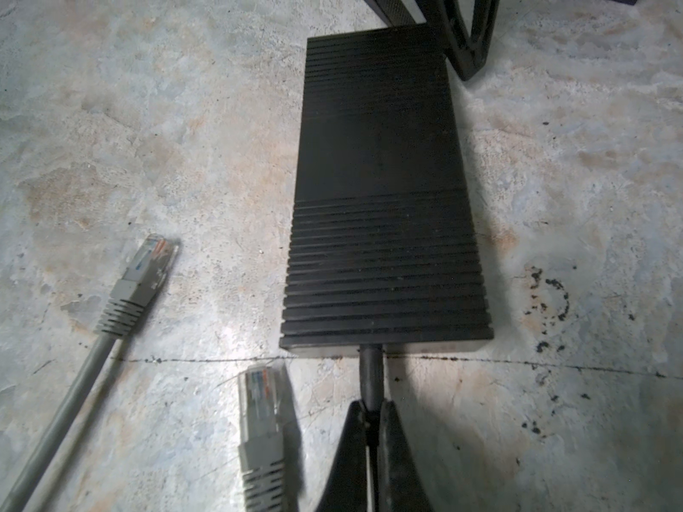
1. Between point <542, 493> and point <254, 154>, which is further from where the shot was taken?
point <254, 154>
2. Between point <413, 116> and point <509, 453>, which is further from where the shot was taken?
point <413, 116>
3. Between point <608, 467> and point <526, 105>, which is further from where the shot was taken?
point <526, 105>
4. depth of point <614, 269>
10.4 cm
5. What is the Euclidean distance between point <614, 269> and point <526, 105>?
8.6 cm
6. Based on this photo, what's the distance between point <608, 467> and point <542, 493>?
2.3 cm
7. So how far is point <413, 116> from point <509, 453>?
12.5 cm
